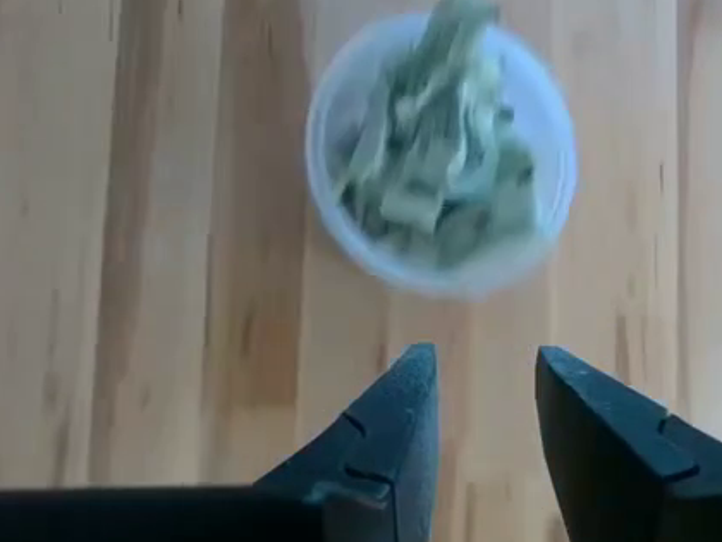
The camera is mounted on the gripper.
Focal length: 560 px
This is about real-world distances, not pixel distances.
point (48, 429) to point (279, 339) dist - 10.2 cm
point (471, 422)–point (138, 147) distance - 21.1 cm
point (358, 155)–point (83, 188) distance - 13.8 cm
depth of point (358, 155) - 20.1 cm
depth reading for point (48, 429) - 25.8 cm
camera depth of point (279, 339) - 27.6 cm
